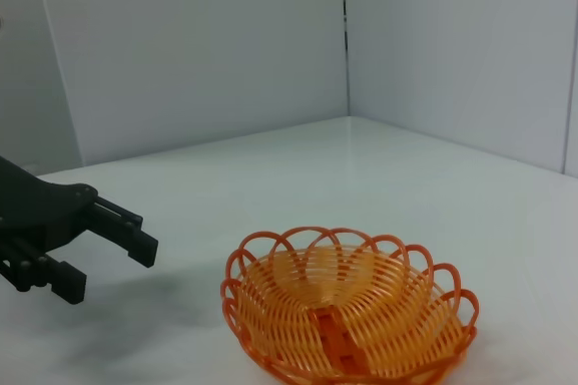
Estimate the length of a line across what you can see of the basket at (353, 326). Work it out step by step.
Physical size: about 12.3 cm
Opposite edges: (222, 304), (468, 344)
Size in the image = sqrt((468 - 222)^2 + (344 - 304)^2) = 249 px
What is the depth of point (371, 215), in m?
0.541
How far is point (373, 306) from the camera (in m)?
0.368
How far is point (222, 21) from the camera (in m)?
0.817
